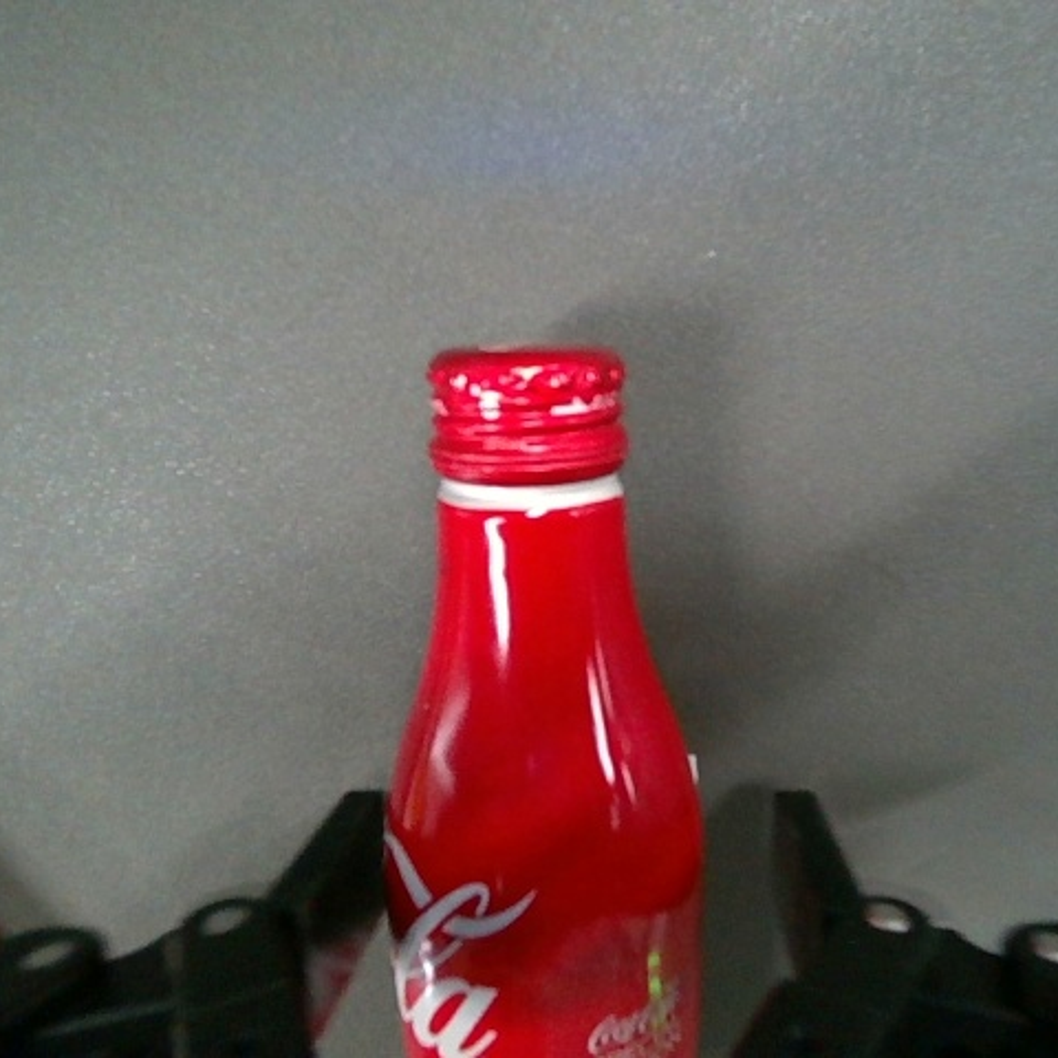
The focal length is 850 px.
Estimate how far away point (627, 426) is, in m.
0.145
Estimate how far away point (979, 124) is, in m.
0.132
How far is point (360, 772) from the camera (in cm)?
16.0
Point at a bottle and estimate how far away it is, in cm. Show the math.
Pixel: (547, 854)
Opposite edges: (415, 703), (666, 703)
Size in the image = 666 − 415 = 251 px
Real size ≈ 3.6 cm
Depth = focal length × real size / size in the image = 850 × 3.6 / 251 = 12.2 cm
